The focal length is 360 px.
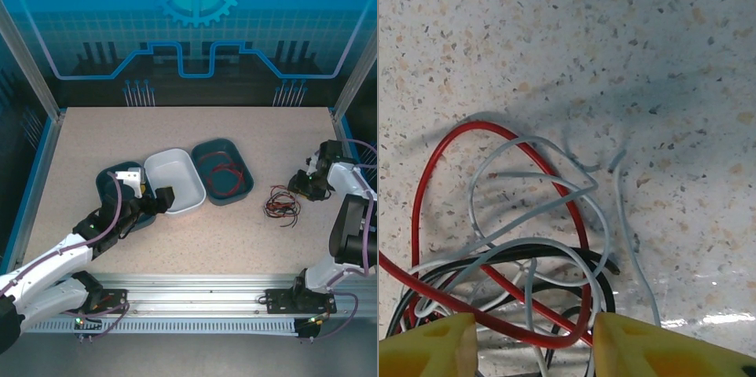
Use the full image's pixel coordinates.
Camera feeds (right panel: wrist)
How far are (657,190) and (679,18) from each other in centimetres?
5.8

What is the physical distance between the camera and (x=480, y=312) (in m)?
0.10

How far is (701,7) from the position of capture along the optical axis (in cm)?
11.9

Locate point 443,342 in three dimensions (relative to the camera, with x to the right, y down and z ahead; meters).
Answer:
(-0.026, 0.032, 0.071)

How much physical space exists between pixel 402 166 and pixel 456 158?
2.8cm

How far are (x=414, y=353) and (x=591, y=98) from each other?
9.9 centimetres

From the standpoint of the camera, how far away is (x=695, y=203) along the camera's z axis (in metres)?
0.13

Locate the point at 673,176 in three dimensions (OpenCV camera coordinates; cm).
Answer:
(3.7, -0.4, 13.2)

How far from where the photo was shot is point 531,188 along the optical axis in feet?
0.47

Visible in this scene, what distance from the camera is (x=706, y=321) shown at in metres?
0.14

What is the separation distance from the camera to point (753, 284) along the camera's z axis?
13.6cm

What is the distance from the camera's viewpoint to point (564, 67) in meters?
0.13

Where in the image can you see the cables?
(519, 250)

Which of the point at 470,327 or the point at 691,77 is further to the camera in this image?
the point at 691,77

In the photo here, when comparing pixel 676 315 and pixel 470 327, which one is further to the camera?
pixel 676 315

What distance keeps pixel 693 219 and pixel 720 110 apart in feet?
0.13

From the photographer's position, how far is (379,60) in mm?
145

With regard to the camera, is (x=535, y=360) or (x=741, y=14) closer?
(x=741, y=14)
